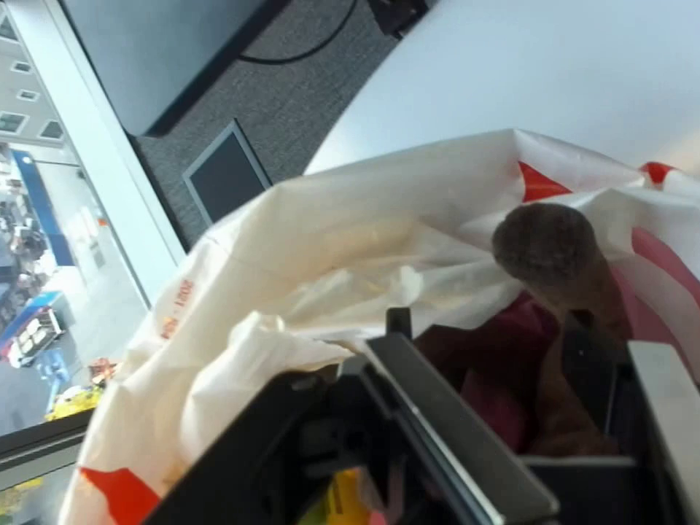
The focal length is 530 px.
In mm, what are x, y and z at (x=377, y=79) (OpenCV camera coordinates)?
(17, -110, 320)

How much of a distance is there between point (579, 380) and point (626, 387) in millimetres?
28

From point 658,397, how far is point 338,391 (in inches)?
2.66

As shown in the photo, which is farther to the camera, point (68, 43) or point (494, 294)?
point (68, 43)

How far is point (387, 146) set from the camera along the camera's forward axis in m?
0.320

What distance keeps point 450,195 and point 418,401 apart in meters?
0.141

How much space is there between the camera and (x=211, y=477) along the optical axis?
3.37 inches

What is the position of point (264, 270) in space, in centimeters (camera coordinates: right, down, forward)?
(-3.7, 0.4, 23.5)

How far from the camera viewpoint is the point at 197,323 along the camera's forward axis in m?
0.242

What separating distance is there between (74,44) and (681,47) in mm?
1833

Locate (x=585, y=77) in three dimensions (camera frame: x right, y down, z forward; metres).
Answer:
(0.117, -0.091, 0.257)

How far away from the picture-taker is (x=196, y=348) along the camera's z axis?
24.7cm

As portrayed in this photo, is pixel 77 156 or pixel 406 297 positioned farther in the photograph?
pixel 77 156

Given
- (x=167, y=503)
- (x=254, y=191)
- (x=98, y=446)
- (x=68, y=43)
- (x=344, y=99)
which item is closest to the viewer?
(x=167, y=503)

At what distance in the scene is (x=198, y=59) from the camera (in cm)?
31.7

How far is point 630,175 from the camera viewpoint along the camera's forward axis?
0.182 metres

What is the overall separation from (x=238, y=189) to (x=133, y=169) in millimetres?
386

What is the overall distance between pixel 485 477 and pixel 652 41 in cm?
24.3

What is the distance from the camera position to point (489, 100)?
28.4cm

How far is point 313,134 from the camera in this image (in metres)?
1.271

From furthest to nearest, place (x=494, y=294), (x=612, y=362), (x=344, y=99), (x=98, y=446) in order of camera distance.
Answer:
(x=344, y=99) > (x=98, y=446) > (x=494, y=294) > (x=612, y=362)

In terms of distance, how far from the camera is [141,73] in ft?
1.131

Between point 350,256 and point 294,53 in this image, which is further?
point 294,53
